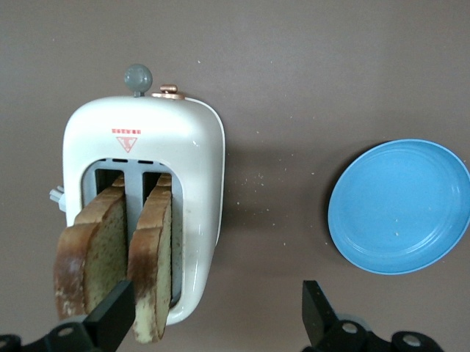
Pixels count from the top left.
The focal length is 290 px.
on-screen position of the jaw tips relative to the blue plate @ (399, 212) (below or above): Below
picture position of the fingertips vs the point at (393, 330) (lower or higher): Higher
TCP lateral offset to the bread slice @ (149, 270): 4.7 cm left
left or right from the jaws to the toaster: Left
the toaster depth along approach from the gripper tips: 7.4 cm
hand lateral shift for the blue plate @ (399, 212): 24.4 cm right
